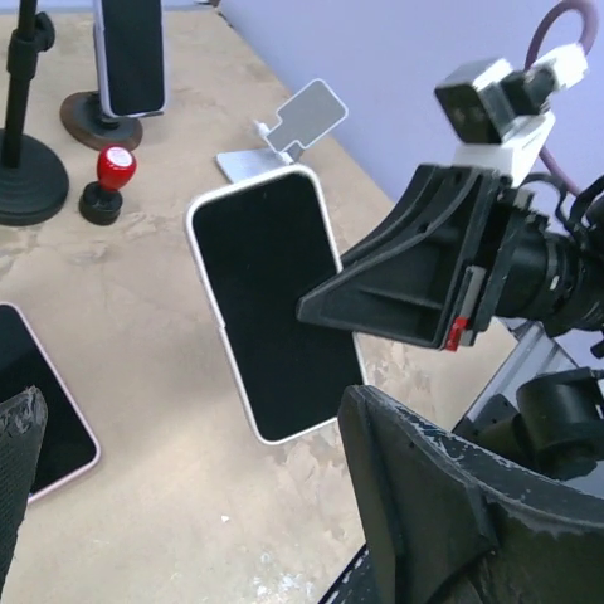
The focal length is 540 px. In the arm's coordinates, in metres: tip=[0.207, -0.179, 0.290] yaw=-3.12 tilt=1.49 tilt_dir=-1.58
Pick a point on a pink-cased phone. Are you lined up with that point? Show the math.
Pink-cased phone: at (73, 475)
Spot straight below the gripper: (40, 583)
Error right in the picture ≈ 0.006 m
Error up in the picture ≈ 0.069 m
Picture right, in the arm's axes = (cos(yaw), sin(yaw)) = (cos(-3.12), sin(-3.12)) = (-1.000, -0.022)
Picture up, in the arm's axes = (-sin(yaw), cos(yaw)) = (0.022, -1.000)
Move = error right × picture right + error up × picture up = 0.006 × (-1.000, -0.022) + 0.069 × (0.022, -1.000) = (-0.004, -0.069) m
Target = tip + move = (0.207, -0.179) + (-0.004, -0.069) = (0.203, -0.248) m
Distance to move = √((-0.004)² + (-0.069)²) = 0.069 m
Lined up (within 0.02 m)? 0.069 ≥ 0.02, so no
